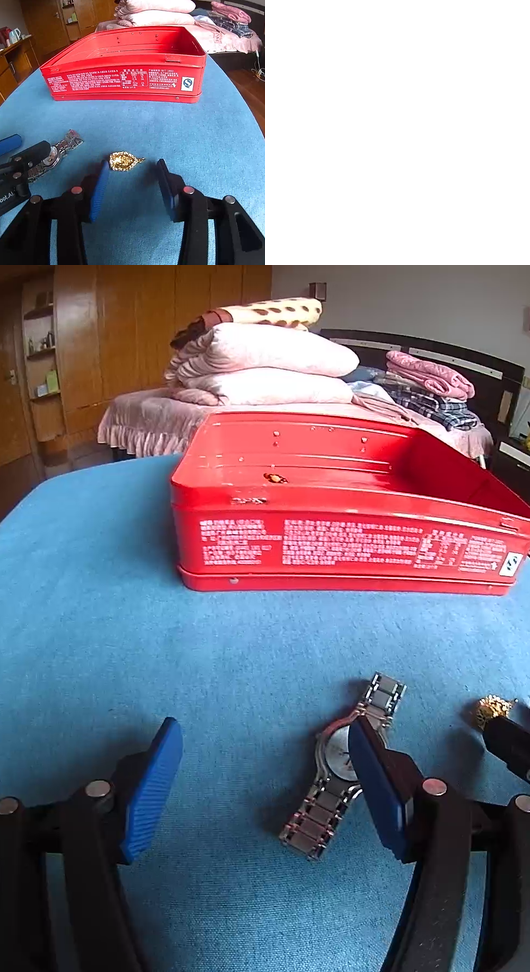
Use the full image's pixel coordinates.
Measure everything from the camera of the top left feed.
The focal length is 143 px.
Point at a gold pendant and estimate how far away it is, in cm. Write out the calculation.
Location: (123, 160)
Edges: (109, 160), (140, 162)
Span in the image = sqrt((140 - 109)^2 + (162 - 160)^2) = 31 px
Actual span: about 2.9 cm
Depth = focal length * actual span / span in the image = 143 * 2.9 / 31 = 13.4 cm
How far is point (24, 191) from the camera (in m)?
0.067
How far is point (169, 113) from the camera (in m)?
0.168
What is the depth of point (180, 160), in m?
0.125
